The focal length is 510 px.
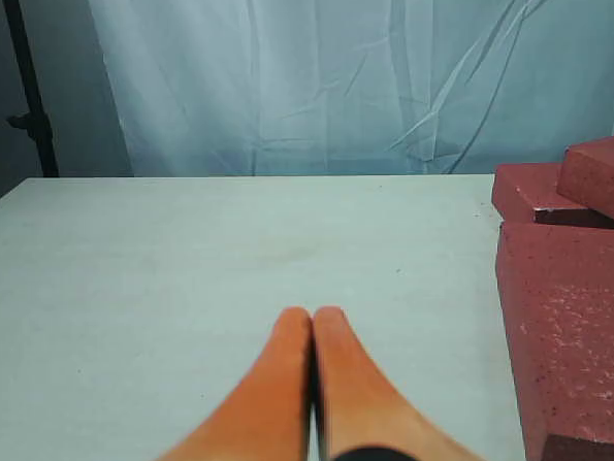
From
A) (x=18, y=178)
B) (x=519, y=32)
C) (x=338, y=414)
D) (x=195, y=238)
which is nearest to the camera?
(x=338, y=414)

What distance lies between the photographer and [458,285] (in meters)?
0.469

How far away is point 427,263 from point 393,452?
0.451 metres

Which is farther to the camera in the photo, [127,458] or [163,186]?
[163,186]

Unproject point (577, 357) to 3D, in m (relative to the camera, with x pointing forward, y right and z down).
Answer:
(0.316, 0.164, 0.077)

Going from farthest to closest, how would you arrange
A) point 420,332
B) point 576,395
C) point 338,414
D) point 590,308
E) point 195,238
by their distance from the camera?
point 195,238 → point 420,332 → point 590,308 → point 576,395 → point 338,414

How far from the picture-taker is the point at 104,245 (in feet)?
1.794

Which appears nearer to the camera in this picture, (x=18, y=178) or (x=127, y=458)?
(x=127, y=458)

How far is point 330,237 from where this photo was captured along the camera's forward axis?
0.551m

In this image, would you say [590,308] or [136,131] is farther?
[136,131]

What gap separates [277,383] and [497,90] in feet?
2.240

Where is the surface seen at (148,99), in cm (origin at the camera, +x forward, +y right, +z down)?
(70.7, -22.2, -18.3)

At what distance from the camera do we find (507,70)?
66.6cm

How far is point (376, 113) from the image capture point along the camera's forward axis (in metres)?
0.701

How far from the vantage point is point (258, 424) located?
7.2cm

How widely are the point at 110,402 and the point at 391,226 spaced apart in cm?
33.4

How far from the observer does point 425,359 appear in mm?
388

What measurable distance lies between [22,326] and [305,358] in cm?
42.0

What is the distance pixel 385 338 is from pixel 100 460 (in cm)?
21.6

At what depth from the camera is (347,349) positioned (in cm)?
9.5

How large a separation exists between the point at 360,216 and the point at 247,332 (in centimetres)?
22.9

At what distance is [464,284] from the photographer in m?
0.470

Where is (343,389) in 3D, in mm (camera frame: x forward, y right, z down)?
(82, 6, 25)
